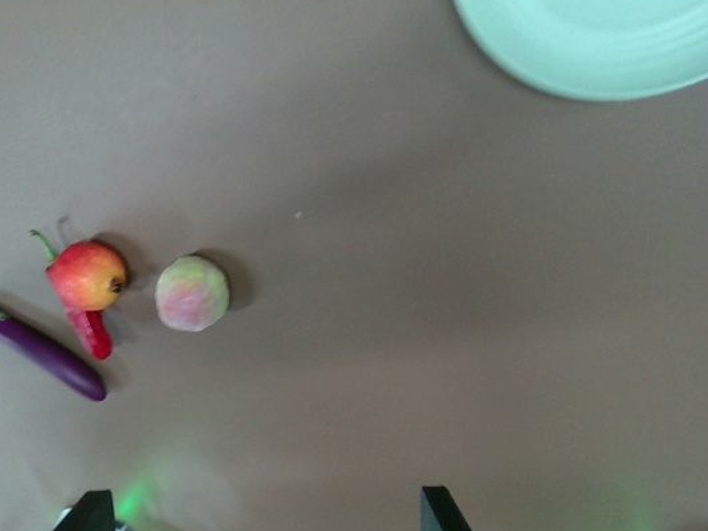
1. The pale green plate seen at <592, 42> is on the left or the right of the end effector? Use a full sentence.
From the hand's current position, the pale green plate seen at <592, 42> is to the right.
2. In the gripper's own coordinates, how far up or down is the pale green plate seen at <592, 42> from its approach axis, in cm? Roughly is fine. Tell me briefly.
Move the gripper 21 cm up.
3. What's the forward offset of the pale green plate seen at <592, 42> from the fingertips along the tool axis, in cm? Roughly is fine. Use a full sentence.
The along-axis distance from the fingertips to the pale green plate seen at <592, 42> works out to 19 cm.
